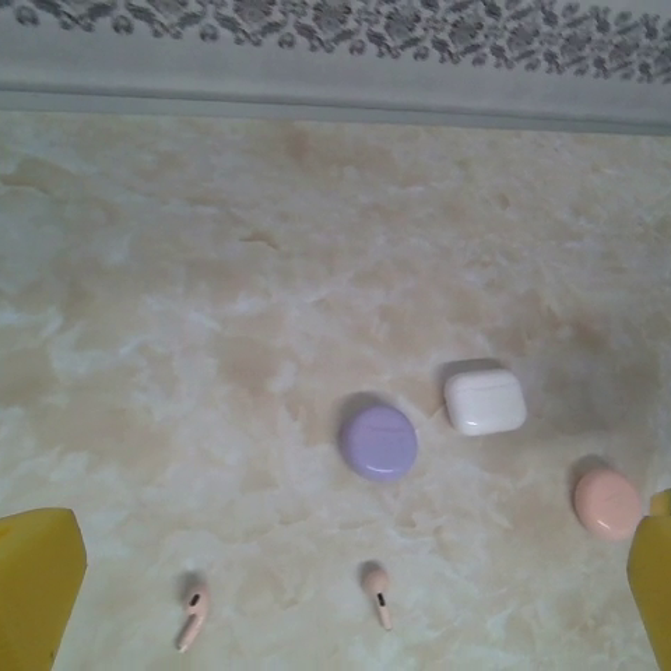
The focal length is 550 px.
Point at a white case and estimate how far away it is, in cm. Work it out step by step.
Location: (484, 399)
Edge pixels: (480, 371), (490, 432)
Size in pixels = √((490 - 480)² + (432 - 371)²) = 62 px
Physical size ≈ 4.2 cm
Distance = focal length × physical size / size in pixels = 550 × 4.2 / 62 = 37.3 cm
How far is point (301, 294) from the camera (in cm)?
39.2
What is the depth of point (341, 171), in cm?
44.8
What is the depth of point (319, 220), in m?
0.422
